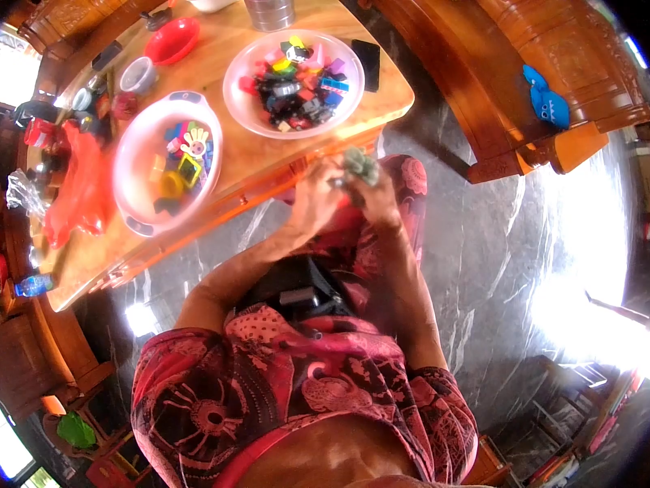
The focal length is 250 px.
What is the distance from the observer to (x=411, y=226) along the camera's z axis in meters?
0.436

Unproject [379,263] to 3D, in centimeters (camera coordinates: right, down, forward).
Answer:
(10.0, 3.5, 44.8)

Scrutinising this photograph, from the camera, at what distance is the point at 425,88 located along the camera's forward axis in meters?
1.041

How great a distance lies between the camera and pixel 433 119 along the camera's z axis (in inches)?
42.38

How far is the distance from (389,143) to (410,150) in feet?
0.354

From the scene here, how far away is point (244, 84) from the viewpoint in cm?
44.6

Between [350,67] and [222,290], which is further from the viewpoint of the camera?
[350,67]

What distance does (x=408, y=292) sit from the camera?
15.85 inches

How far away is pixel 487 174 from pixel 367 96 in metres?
0.809

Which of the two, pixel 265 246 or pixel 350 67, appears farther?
pixel 350 67

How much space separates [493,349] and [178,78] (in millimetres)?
2030

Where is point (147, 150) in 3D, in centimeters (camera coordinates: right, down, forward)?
(-40.4, -21.7, 44.0)

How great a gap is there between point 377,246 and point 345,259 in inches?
2.79

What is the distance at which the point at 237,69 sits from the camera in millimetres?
428

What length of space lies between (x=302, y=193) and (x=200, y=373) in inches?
10.55

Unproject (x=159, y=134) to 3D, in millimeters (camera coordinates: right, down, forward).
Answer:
(-382, -259, 449)

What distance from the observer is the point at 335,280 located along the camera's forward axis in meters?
0.404

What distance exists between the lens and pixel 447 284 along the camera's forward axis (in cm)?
115.1

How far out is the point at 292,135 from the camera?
1.406ft

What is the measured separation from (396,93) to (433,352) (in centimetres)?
56.1
